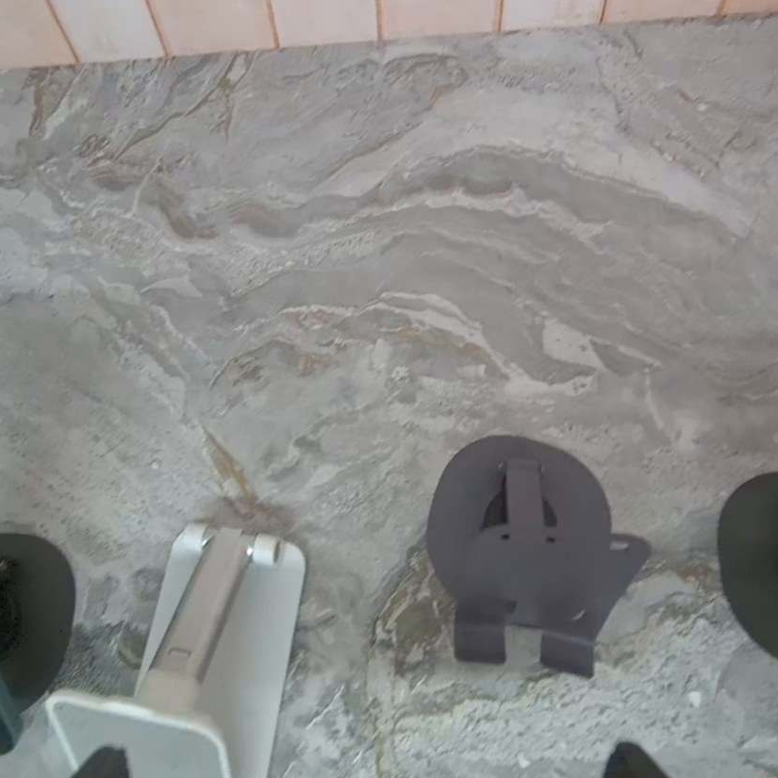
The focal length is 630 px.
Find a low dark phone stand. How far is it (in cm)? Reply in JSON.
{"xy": [524, 552], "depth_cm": 21.9}
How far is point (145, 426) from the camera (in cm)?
33.7
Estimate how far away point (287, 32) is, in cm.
41.9
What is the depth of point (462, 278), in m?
0.35
